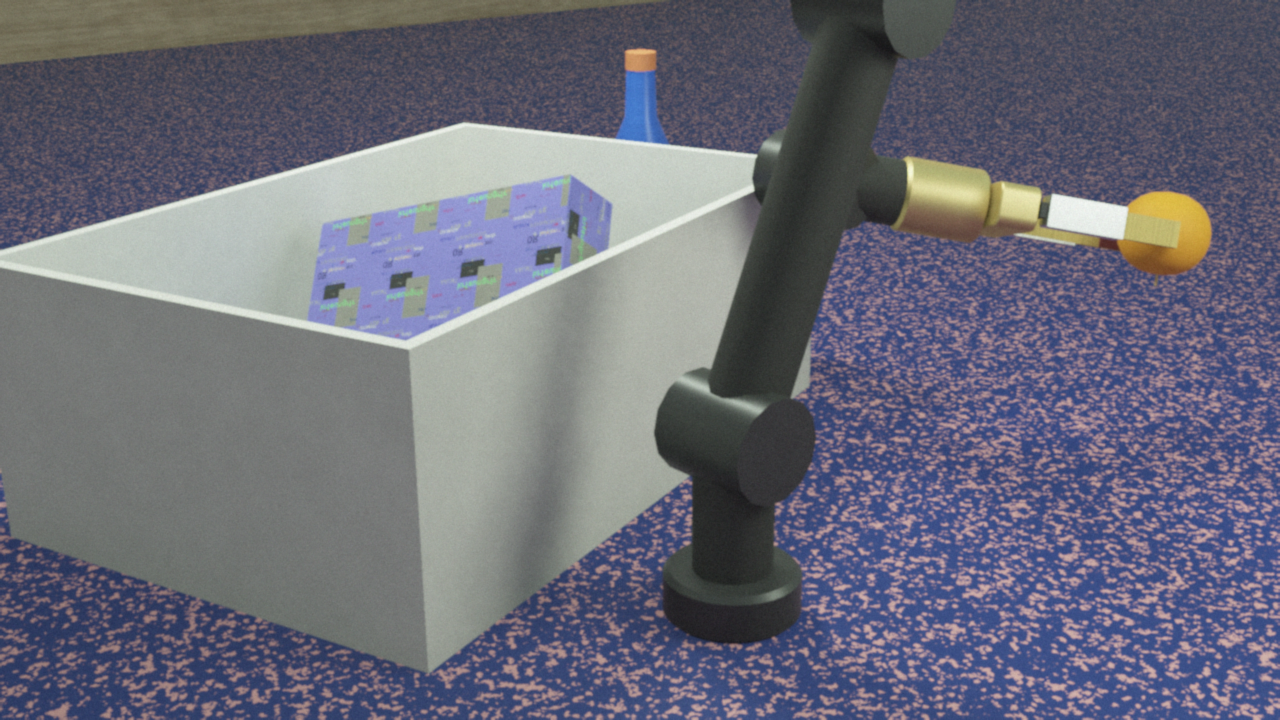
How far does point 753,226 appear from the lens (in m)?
1.277

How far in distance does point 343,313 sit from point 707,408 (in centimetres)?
44.0

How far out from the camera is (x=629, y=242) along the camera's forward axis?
1.111 meters

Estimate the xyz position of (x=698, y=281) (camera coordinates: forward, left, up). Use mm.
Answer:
(1203, -47, 63)

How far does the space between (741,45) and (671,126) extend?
42.39 inches

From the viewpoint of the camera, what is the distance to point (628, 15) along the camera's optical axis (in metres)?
4.307

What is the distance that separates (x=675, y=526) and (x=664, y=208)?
408mm

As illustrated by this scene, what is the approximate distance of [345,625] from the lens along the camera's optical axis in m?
0.986

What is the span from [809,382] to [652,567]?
1.363 ft

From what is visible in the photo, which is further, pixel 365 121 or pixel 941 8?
pixel 365 121

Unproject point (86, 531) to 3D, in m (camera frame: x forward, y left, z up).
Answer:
(1.098, 0.406, -0.126)

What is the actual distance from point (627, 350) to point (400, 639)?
283mm

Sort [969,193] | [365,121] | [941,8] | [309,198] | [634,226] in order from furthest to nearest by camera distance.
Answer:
[365,121], [634,226], [309,198], [969,193], [941,8]

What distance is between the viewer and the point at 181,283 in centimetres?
124.2

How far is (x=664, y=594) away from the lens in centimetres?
101.6

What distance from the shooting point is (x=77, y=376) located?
105.0 cm

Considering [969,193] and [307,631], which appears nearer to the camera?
[307,631]

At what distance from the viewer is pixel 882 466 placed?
1265mm

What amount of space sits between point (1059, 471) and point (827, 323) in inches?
16.75

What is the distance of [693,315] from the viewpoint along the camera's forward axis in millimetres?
1206

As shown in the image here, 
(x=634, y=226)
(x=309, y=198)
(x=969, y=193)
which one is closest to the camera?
(x=969, y=193)

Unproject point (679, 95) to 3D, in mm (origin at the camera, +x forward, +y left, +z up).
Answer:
(3019, -80, 534)

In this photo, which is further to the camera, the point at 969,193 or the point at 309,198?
the point at 309,198
